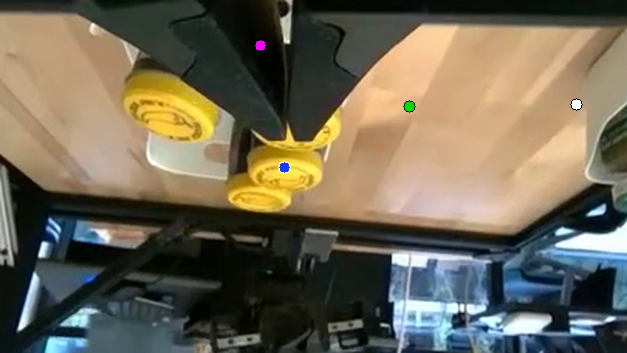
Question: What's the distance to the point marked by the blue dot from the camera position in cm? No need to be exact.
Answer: It's 32 centimetres away.

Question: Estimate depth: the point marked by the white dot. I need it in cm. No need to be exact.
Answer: The camera is 42 centimetres from the point marked by the white dot.

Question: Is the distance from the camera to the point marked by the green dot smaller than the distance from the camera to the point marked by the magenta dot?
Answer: Nope

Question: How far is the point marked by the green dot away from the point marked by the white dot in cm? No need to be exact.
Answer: I get 14 centimetres.

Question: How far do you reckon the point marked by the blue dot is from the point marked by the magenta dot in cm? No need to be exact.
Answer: Estimated: 24 centimetres.

